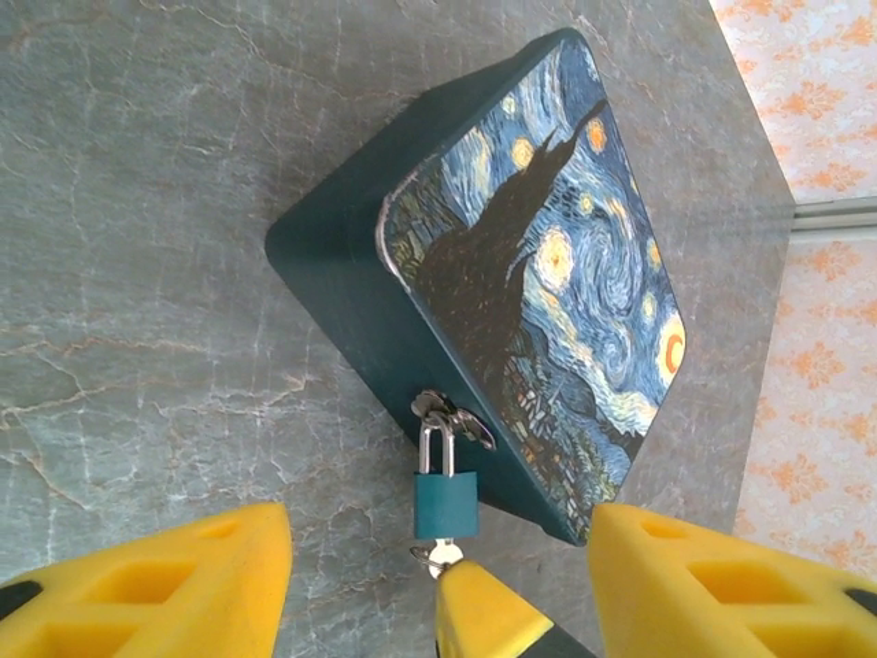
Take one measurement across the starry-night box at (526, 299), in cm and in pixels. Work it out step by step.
Actual size ≈ 14.2 cm
Endpoints: (389, 409), (643, 206)
Size in pixels = √((643 − 389)² + (409 − 206)²) = 325 px
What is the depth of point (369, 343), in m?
0.196
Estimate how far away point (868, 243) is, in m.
0.669
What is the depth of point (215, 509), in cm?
19.4
